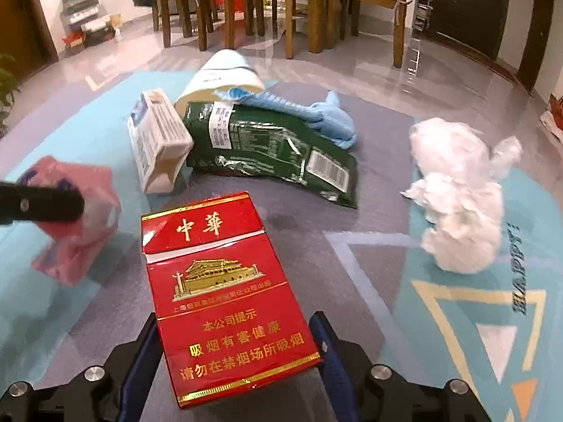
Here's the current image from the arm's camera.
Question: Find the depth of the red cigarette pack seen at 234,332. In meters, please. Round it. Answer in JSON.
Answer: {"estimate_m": 0.10}

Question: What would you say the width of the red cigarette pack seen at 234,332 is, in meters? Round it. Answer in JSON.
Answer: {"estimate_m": 0.05}

